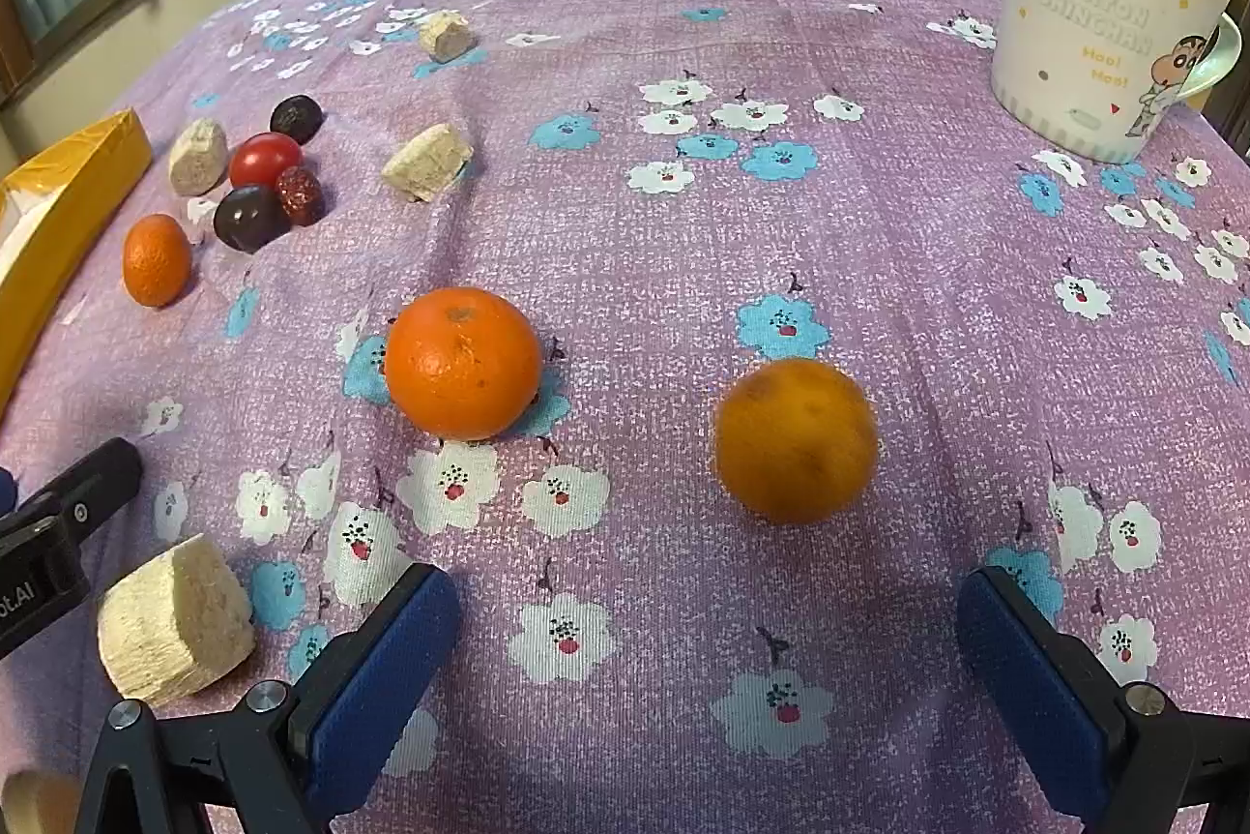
Query: Judging by the image, how wide do you think the duller orange at pixel <796, 439> is, in millimetres? Number only.
Result: 31
Query: please estimate depth for the white cartoon mug at pixel <1105, 28>
Use millimetres. Number only.
Result: 150
Query: Work out how far the duller orange at pixel <796, 439> is from the white cartoon mug at pixel <1105, 28>. Use millimetres. Number only.
Result: 202
Query: The duller orange at pixel <796, 439> — depth, in millimetres? Number only.
Result: 102
